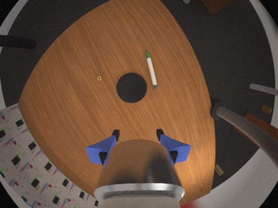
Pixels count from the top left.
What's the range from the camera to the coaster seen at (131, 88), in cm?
Roughly 32.7 cm
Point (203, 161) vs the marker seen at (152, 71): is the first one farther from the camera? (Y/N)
Y
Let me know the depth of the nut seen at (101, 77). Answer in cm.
Roughly 31.5 cm
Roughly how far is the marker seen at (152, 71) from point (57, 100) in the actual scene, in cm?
Roughly 42.8 cm
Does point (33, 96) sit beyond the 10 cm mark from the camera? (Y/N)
Y
